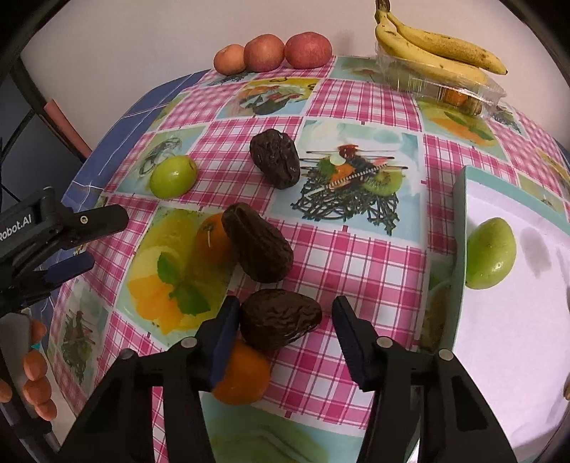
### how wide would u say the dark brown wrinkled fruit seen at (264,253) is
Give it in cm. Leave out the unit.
2.5

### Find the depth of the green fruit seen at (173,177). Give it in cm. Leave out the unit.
16.7

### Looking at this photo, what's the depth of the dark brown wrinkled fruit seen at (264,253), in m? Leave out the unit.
0.113

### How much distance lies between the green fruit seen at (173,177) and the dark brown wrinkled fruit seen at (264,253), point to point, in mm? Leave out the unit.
120

